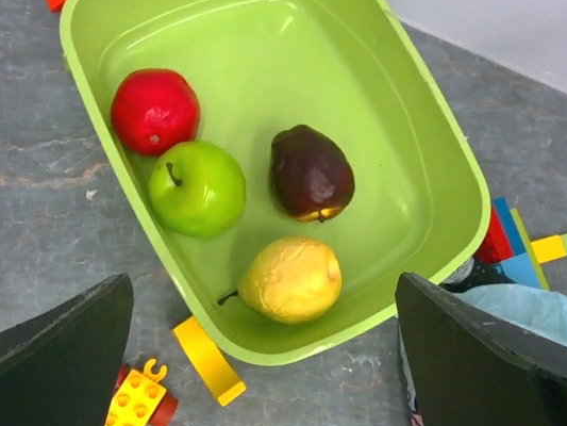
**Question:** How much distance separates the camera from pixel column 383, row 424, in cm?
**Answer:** 42.8 cm.

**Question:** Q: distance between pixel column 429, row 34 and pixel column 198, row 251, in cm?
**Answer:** 39.7 cm.

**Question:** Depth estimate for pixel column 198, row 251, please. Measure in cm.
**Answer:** 40.8 cm.

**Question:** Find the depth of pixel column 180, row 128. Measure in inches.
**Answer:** 14.8 in.

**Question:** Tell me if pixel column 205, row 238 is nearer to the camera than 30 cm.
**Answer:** No.

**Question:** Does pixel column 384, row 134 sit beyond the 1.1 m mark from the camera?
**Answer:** No.

